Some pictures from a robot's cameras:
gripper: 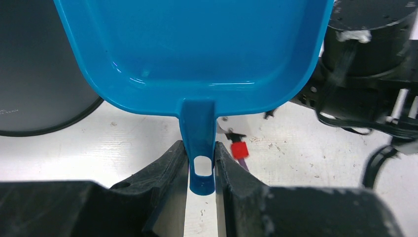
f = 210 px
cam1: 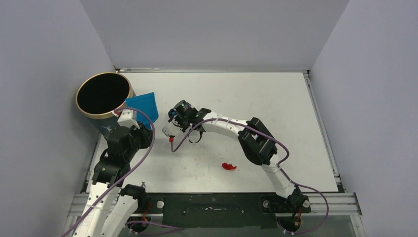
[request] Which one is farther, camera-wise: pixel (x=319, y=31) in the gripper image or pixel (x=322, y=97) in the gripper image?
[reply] Checking pixel (x=319, y=31) in the gripper image against pixel (x=322, y=97) in the gripper image, the farther from the camera turns out to be pixel (x=322, y=97) in the gripper image.
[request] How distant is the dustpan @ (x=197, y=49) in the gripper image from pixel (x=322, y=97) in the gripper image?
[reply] Pixel (x=322, y=97) in the gripper image and the dustpan @ (x=197, y=49) in the gripper image sit about 13.9 cm from each other.
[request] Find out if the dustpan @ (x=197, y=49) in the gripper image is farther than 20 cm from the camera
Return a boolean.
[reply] false
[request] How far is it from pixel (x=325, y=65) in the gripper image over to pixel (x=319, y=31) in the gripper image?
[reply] The segment joining pixel (x=325, y=65) in the gripper image and pixel (x=319, y=31) in the gripper image has a length of 10.3 cm.
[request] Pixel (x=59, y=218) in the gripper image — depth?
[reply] Relative to the camera, pixel (x=59, y=218) in the gripper image sits at a depth of 3.0 cm.
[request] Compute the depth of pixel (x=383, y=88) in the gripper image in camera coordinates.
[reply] The depth of pixel (x=383, y=88) in the gripper image is 16.4 cm.
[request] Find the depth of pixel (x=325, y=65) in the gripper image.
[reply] Pixel (x=325, y=65) in the gripper image has a depth from the camera of 18.1 cm.
